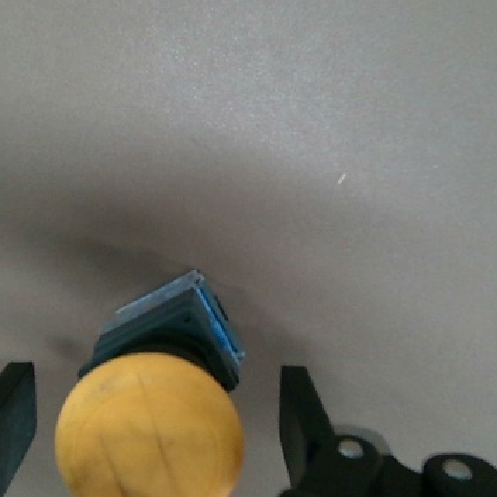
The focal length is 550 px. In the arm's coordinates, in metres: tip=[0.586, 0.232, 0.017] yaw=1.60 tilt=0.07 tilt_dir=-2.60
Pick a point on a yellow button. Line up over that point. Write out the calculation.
Yellow button: pixel (149, 441)
Where the gripper would land: (161, 389)
Error right in the picture ≈ 0.003 m
Error up in the picture ≈ 0.013 m (as if seen from straight overhead; perspective puts the point's pixel below the landing spot)
Picture right, in the arm's axes = (cos(yaw), sin(yaw)) = (cos(1.60), sin(1.60)) = (-0.029, 1.000)
Picture up, in the arm's axes = (-sin(yaw), cos(yaw)) = (-1.000, -0.029)
Move = error right × picture right + error up × picture up = 0.003 × (-0.029, 1.000) + 0.013 × (-1.000, -0.029) = (-0.013, 0.003) m
Target = tip + move = (0.586, 0.232) + (-0.013, 0.003) = (0.573, 0.235) m
Length of the move = √((-0.013)² + 0.003²) = 0.013 m
Lined up already (within 0.02 m)? 0.013 < 0.02, so yes
